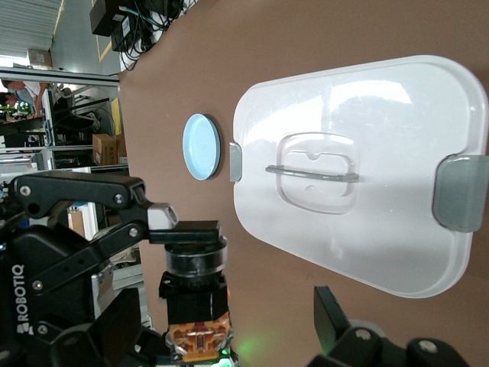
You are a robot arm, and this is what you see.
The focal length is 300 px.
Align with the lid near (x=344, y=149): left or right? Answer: right
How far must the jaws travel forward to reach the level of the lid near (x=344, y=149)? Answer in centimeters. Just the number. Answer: 17.9
